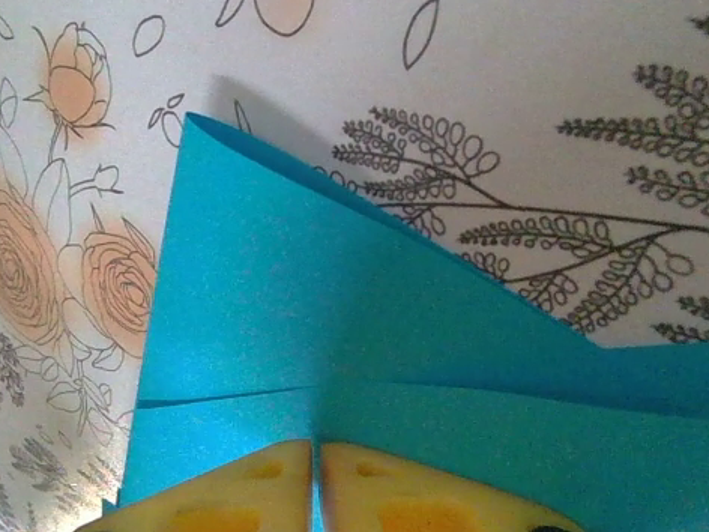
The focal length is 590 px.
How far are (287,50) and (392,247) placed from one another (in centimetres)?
2.8

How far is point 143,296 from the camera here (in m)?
0.11

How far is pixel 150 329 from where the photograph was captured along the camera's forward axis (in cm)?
10.1

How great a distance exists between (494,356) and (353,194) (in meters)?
0.03

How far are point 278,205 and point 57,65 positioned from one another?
0.173 feet

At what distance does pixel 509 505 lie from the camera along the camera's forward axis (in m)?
0.07

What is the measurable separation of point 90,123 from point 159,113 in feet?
0.06

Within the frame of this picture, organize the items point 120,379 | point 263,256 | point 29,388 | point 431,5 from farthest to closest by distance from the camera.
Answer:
point 29,388
point 120,379
point 263,256
point 431,5

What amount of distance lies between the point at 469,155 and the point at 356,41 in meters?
0.02

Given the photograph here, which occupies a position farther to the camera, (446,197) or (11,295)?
(11,295)

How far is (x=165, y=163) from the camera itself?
0.297ft

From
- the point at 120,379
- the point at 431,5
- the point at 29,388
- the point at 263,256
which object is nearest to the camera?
the point at 431,5

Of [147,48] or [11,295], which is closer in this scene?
[147,48]

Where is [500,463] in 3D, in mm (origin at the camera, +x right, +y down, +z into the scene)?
(18, 24, 73)

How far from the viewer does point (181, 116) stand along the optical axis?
85mm

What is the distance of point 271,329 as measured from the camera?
0.285ft

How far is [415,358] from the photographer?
76mm

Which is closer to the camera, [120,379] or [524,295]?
[524,295]

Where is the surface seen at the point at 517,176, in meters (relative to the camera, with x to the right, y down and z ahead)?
(0.017, -0.009, 0.063)

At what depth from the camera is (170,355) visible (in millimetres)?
101

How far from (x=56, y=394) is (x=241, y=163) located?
0.10 meters

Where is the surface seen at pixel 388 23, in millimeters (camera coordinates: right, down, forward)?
(4, -27, 64)

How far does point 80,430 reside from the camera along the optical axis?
13.8 cm
